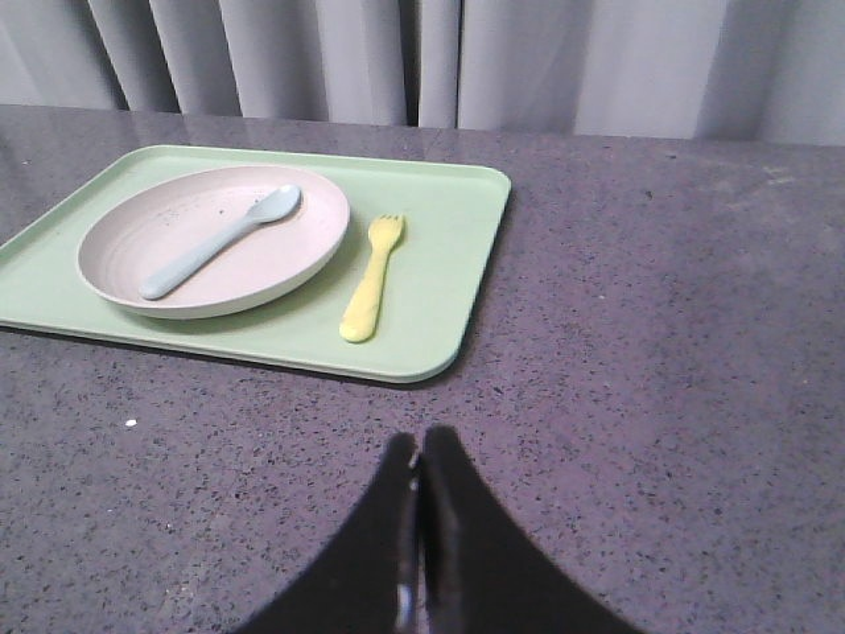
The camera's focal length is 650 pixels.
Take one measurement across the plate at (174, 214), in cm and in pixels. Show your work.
Actual size ~ 19.2 cm
Edge pixels: (78, 270), (348, 216)
Size in the image = sqrt((348 - 78)**2 + (270 - 216)**2) = 275 px
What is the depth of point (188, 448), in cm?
36.0
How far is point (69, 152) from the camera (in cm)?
67.8
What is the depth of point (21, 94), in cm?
80.0
